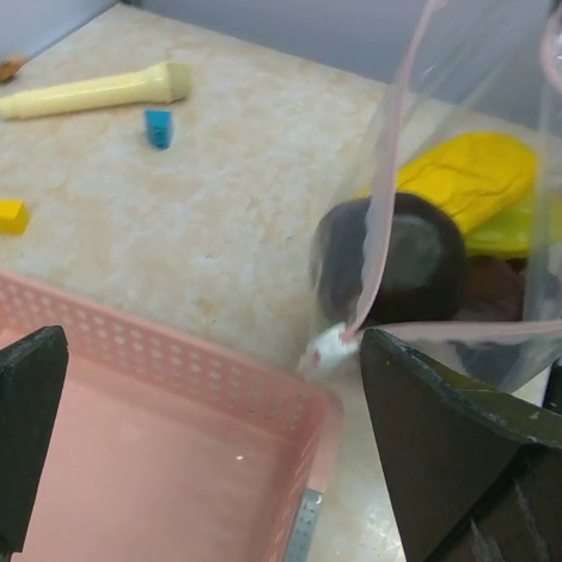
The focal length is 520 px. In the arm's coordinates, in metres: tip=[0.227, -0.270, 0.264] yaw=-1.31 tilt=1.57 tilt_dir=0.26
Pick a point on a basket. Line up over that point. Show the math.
Basket: pixel (195, 443)
Going straight down, the gripper lands at: (215, 548)
Gap right in the picture ~ -0.013 m
Gap up in the picture ~ 0.070 m
Picture right, in the arm's axes = (cos(yaw), sin(yaw)) = (cos(-1.31), sin(-1.31)) = (0.258, -0.966)
Picture up, in the arm's axes = (-sin(yaw), cos(yaw)) = (0.966, 0.258)
Move = gap right * picture right + gap up * picture up = -0.013 * (0.258, -0.966) + 0.070 * (0.966, 0.258) = (0.064, 0.031) m
New position = tip + move = (0.227, -0.270) + (0.064, 0.031) = (0.291, -0.239) m
Distance to move = sqrt(0.064**2 + 0.031**2) = 0.071 m
Lined up before moving (within 0.02 m)? 0.071 >= 0.02, so no
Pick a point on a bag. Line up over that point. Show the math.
Bag: pixel (494, 238)
Going straight down, the gripper lands at: (215, 548)
Gap right in the picture ~ 0.145 m
Gap up in the picture ~ 0.103 m
Picture right, in the arm's axes = (cos(yaw), sin(yaw)) = (cos(-1.31), sin(-1.31)) = (0.258, -0.966)
Picture up, in the arm's axes = (-sin(yaw), cos(yaw)) = (0.966, 0.258)
Move = gap right * picture right + gap up * picture up = 0.145 * (0.258, -0.966) + 0.103 * (0.966, 0.258) = (0.137, -0.113) m
New position = tip + move = (0.227, -0.270) + (0.137, -0.113) = (0.364, -0.383) m
Distance to move = sqrt(0.137**2 + (-0.113)**2) = 0.178 m
Lined up before moving (within 0.02 m)? 0.178 >= 0.02, so no
